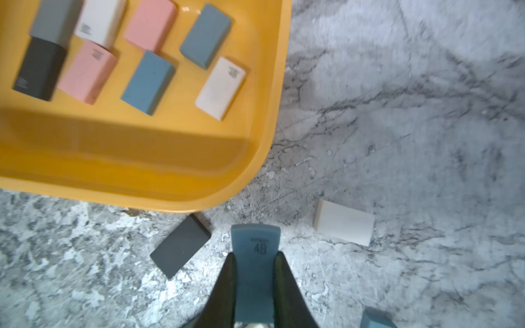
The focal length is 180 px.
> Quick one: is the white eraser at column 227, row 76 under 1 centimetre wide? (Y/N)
N
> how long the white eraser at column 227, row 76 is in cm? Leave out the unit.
4.5
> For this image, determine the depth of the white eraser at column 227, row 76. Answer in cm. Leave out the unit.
15.4
